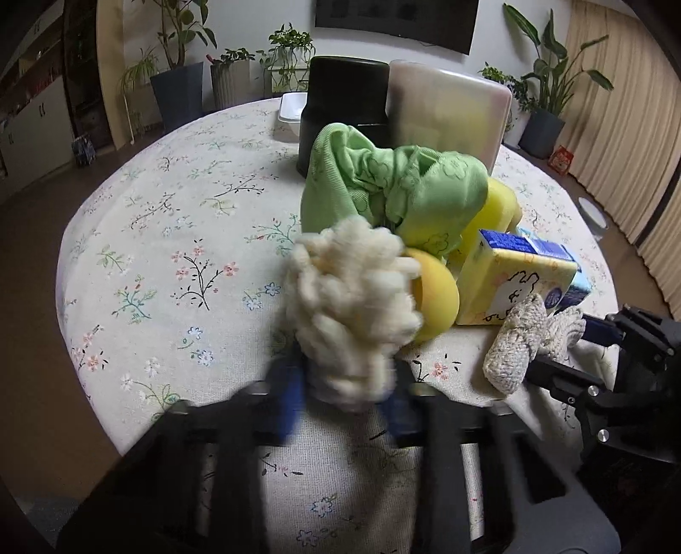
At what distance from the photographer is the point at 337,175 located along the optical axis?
0.101 m

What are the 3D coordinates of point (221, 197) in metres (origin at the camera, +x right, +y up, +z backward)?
(-0.102, 0.065, -0.207)

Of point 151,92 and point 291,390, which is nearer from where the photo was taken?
point 291,390

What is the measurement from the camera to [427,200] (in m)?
0.094

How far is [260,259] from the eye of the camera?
0.163 metres

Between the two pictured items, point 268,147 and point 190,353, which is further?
point 268,147

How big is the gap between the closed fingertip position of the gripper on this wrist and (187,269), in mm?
107

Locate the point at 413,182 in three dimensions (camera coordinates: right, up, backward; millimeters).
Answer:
(29, 35, -94)

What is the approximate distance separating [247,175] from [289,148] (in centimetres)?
7.4

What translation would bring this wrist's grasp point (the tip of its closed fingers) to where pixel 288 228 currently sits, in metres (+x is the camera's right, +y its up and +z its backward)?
(-0.036, 0.067, -0.054)

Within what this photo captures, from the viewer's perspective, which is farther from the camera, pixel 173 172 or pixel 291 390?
pixel 173 172

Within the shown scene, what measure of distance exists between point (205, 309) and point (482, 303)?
0.490 ft

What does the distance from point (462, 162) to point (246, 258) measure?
5.36 inches

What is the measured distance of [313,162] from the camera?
0.351ft

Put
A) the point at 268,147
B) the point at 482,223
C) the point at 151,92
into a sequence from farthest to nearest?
1. the point at 151,92
2. the point at 268,147
3. the point at 482,223

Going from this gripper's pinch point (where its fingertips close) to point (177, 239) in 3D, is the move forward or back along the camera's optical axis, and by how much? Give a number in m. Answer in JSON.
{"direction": "forward", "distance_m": 0.039}

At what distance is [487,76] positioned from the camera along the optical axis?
4.963 ft

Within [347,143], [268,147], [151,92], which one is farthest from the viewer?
[151,92]

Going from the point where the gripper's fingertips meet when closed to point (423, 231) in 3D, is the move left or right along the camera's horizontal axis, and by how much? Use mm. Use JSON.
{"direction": "right", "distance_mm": 35}

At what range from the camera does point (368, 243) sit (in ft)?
0.281

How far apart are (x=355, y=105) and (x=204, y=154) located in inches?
7.62

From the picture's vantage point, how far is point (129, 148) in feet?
4.696

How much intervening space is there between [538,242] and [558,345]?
2.30 inches

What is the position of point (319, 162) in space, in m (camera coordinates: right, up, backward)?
(-0.008, 0.046, -0.103)

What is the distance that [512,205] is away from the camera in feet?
0.443

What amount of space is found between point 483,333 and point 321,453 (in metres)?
0.109

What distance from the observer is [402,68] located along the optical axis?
0.154m
